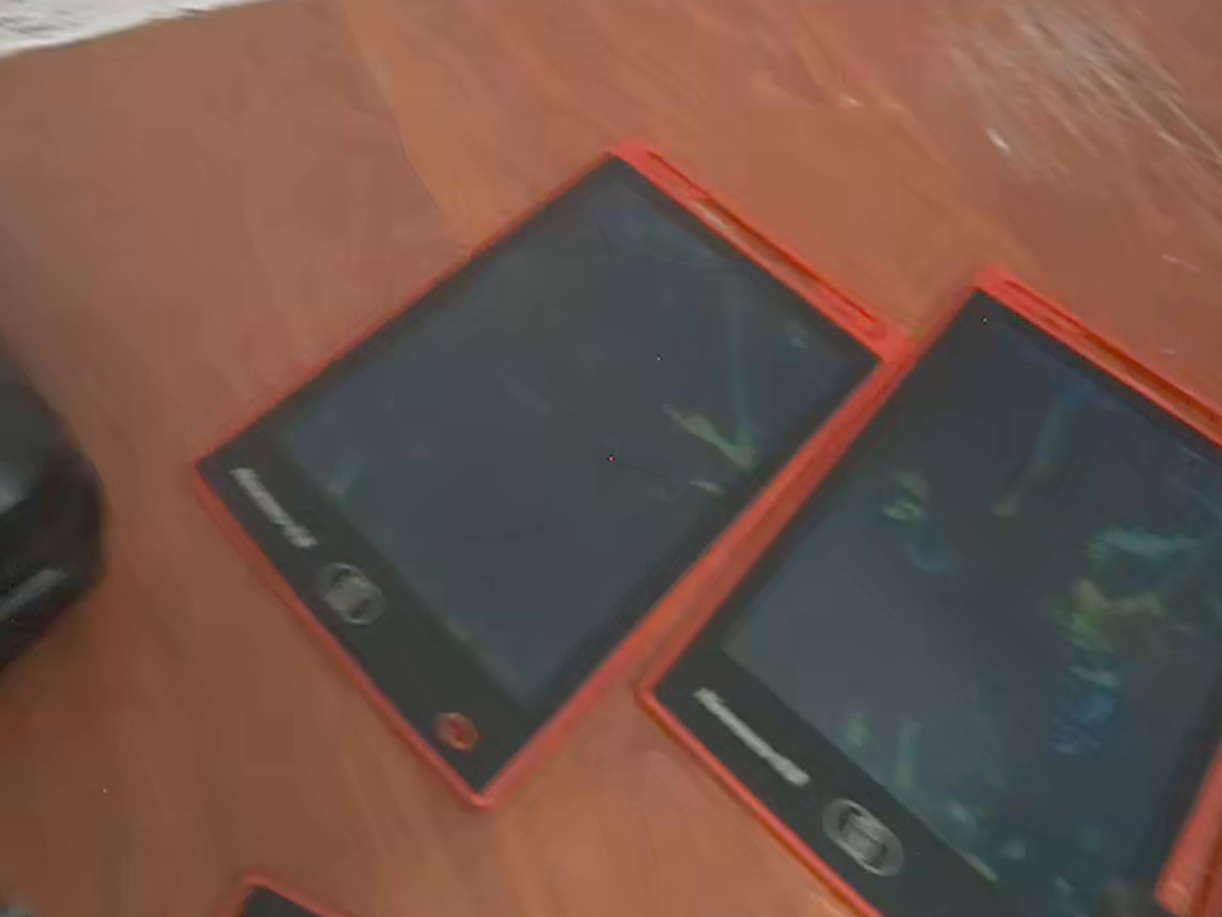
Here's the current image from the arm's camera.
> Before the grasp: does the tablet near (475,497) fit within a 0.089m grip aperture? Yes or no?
no
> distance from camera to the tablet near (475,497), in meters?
0.347m
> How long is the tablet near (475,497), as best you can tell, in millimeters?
213mm
